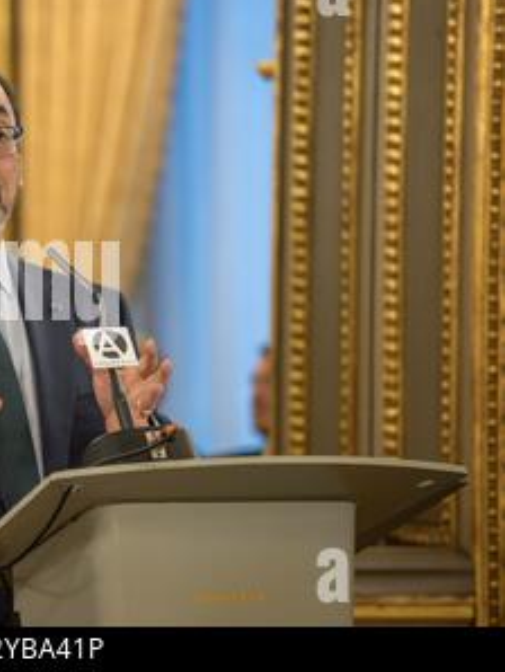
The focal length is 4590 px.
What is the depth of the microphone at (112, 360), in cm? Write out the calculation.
Edges: (102, 241), (139, 460)
Actual size parallel to the image plane: about 29.4 cm
Size in pixels = sqrt((139 - 102)^2 + (460 - 241)^2) = 222 px
Depth = focal length * actual size / size in pixels = 4590 * 29.4 / 222 = 607.9 cm
